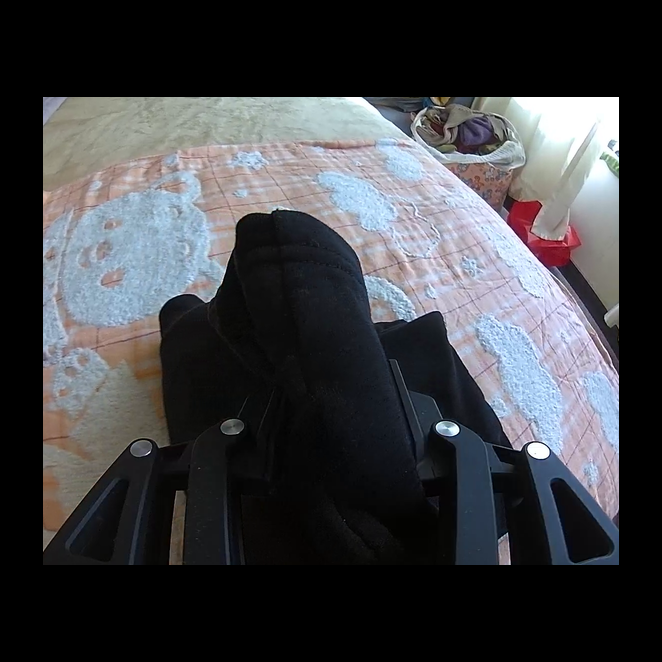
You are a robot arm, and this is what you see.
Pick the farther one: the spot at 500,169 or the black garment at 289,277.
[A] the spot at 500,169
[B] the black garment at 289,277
[A]
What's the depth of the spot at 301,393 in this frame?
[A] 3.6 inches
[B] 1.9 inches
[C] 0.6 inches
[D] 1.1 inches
[A]
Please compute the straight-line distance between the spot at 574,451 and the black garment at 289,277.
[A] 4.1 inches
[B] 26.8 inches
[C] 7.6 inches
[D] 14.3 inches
[D]
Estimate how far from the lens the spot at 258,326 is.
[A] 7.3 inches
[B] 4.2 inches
[B]
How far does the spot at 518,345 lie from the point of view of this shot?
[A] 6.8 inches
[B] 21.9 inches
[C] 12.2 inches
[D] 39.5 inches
[C]
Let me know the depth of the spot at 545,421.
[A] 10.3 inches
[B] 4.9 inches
[A]
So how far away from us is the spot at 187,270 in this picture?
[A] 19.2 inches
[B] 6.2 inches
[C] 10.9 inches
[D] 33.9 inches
[C]
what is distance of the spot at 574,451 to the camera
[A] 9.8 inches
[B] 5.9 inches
[A]
